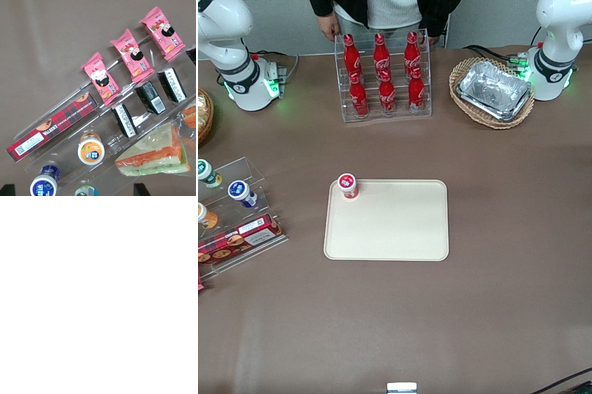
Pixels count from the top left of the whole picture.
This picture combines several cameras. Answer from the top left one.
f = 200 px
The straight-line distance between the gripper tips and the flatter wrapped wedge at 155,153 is 233 mm.
